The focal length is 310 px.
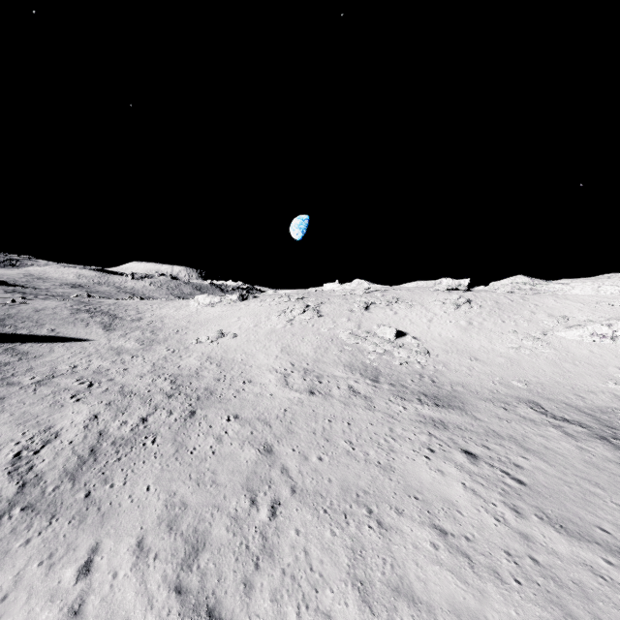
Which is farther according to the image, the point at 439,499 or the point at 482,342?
the point at 482,342

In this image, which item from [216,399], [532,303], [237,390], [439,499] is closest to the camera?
[439,499]

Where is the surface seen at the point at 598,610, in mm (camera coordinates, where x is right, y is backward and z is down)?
(7750, -8336, 8088)

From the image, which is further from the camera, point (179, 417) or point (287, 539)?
point (179, 417)

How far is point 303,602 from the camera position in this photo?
8.87m

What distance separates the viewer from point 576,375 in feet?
87.6

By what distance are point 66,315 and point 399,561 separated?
56346mm

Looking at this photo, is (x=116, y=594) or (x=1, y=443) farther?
(x=1, y=443)

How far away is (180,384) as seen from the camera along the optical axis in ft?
82.7

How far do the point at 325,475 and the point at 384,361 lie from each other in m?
18.0

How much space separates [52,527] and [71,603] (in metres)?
3.49

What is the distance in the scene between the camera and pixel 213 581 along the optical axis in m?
9.44

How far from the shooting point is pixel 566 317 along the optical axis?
36.2m

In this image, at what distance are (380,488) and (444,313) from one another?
32156 millimetres

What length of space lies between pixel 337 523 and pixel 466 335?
29574 millimetres

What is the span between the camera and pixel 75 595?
9.03 meters

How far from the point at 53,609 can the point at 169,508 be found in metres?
3.91

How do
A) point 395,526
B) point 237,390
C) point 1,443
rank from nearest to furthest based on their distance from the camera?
point 395,526
point 1,443
point 237,390

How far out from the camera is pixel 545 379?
26.6 m

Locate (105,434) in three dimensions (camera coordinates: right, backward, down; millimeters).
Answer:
(-11319, -17125, 6877)

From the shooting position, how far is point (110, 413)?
19641 millimetres

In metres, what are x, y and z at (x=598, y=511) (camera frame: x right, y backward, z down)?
(11.00, -11.83, 7.67)

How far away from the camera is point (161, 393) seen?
2297cm
